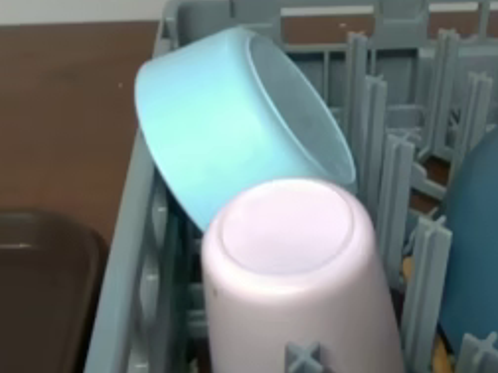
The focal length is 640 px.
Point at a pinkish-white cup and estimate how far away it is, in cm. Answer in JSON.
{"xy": [293, 273], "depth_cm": 19.5}
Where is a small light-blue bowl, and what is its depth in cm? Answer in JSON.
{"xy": [240, 127], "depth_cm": 25.0}
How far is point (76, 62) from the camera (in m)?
0.541
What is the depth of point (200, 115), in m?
0.255
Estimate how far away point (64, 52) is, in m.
0.556
